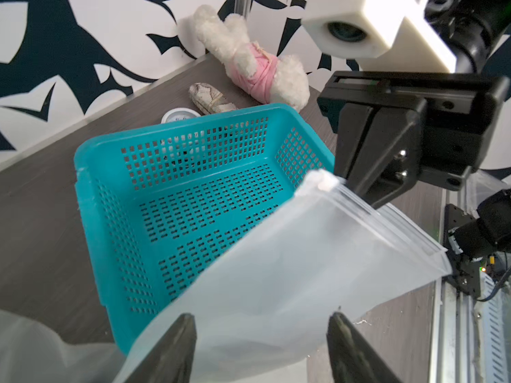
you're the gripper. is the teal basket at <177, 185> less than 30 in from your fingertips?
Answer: yep
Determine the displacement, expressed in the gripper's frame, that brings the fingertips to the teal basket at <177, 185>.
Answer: 5.6 in to the left, 3.1 in down and 12.2 in forward
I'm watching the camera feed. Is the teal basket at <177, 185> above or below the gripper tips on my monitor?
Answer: above
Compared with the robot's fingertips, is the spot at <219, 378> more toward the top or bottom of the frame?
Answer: bottom
